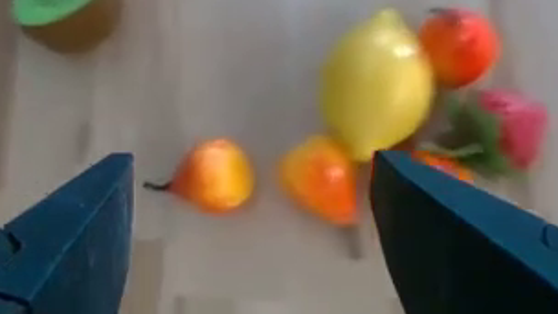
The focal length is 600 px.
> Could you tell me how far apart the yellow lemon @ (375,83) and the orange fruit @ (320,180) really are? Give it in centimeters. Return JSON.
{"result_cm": 4.2}
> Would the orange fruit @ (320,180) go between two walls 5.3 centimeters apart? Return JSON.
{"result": true}
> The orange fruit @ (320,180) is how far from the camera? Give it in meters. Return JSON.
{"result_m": 0.226}
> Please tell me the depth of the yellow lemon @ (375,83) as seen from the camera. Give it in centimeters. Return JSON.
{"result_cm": 22.2}
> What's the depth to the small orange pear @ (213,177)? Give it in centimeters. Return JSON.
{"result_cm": 23.5}
